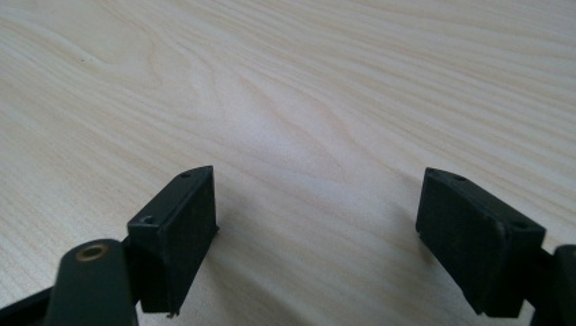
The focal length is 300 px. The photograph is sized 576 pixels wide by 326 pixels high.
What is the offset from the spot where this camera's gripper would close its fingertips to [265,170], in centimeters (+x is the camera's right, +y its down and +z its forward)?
(-1.7, -0.4, 0.4)

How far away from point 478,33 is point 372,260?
5.44 inches

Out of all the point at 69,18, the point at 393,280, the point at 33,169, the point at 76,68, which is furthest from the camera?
the point at 69,18

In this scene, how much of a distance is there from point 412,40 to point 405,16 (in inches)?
0.78

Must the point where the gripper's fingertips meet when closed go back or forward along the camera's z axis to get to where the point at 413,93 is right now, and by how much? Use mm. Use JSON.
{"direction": "forward", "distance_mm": 23}

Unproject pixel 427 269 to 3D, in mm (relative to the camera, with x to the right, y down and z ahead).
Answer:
(46, 35, 97)

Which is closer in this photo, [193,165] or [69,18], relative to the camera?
[193,165]

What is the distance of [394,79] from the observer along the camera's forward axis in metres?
0.140

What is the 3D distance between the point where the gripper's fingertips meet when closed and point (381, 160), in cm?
3.0

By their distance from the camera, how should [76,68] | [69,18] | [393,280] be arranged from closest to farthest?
[393,280]
[76,68]
[69,18]

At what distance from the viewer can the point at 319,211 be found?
107mm

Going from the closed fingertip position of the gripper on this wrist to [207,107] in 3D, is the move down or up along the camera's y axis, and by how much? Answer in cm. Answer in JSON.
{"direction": "up", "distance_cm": 3.1}

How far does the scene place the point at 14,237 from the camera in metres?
0.103

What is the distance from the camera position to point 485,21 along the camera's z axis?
0.530 feet

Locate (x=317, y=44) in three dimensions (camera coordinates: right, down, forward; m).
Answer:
(0.015, -0.061, 0.153)

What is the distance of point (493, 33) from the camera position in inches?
6.15

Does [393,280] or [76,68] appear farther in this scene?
[76,68]

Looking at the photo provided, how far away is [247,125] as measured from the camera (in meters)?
0.127

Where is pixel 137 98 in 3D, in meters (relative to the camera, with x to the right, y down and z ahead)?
(-0.069, -0.030, 0.135)

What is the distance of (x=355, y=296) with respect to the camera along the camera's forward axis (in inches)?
3.66

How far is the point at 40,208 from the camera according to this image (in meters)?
0.109

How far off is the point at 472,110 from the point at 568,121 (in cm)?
4.0

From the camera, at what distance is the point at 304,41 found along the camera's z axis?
0.154 meters

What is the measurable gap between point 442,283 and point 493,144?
64 mm

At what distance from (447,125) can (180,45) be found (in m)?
0.135

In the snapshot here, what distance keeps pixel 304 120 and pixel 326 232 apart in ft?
0.164

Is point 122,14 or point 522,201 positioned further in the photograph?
point 122,14
